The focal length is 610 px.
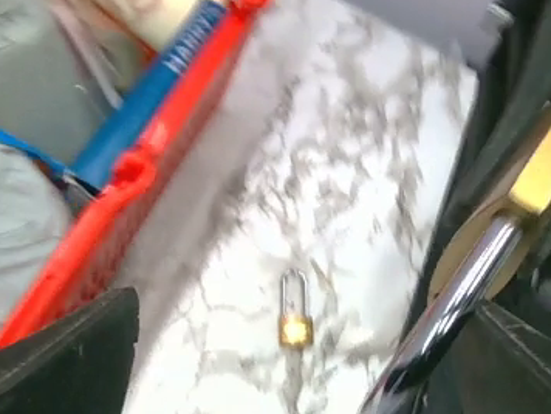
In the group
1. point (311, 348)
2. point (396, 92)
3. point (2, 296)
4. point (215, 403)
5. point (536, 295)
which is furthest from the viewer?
point (396, 92)

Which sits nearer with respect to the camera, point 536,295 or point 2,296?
point 2,296

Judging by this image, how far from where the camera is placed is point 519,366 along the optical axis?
0.10 meters

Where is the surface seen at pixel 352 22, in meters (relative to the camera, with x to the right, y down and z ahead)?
(0.098, -0.234, 0.775)

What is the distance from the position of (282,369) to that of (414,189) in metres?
0.26

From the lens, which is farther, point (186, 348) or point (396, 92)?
point (396, 92)

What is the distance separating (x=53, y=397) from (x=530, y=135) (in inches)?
4.72

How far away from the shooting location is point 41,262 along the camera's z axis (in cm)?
30.3

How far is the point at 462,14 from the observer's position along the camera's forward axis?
0.79m

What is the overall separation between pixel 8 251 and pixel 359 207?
0.40m

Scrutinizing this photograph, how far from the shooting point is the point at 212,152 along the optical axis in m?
0.63

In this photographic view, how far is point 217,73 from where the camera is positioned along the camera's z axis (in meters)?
0.39

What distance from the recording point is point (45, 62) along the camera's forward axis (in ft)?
1.38

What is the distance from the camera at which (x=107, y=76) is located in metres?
0.46

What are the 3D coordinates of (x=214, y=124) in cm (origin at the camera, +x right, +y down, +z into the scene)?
(-6.3, -8.5, 64.4)

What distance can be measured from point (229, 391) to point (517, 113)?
41.1cm

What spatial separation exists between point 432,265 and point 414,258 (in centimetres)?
2.1

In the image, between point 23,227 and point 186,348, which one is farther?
point 186,348

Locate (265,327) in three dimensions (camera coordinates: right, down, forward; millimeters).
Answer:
(-9, 109, 544)

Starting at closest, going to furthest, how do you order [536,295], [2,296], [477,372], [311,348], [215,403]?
[477,372] → [2,296] → [215,403] → [311,348] → [536,295]

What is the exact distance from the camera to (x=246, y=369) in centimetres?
52.2

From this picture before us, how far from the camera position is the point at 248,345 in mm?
534

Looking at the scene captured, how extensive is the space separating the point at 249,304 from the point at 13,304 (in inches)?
11.08
